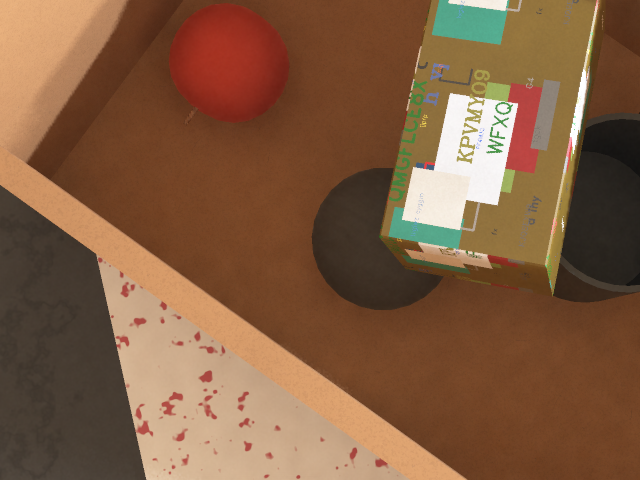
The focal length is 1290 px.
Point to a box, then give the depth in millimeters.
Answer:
[494,140], 520 millimeters

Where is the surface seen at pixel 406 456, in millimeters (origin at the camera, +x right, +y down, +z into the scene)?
(31, 77, 460)

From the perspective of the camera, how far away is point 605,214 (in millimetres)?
683

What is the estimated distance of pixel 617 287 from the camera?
0.59 m

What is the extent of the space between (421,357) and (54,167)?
0.22m

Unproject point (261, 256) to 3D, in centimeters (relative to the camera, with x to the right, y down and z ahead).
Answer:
(-3.1, 0.9, 68.4)

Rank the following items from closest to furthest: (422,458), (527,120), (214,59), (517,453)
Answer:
(422,458) < (527,120) < (214,59) < (517,453)

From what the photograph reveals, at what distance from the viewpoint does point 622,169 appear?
2.249ft

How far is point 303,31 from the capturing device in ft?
2.28

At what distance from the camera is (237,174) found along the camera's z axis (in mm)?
689

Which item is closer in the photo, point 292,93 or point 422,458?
point 422,458

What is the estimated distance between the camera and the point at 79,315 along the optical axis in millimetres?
687

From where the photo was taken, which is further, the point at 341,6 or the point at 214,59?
the point at 341,6

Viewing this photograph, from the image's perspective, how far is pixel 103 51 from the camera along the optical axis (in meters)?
0.63

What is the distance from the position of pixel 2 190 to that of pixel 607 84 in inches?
12.95

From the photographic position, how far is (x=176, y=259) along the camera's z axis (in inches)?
26.93

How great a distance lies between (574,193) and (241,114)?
7.13 inches

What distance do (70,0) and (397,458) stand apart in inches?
9.30
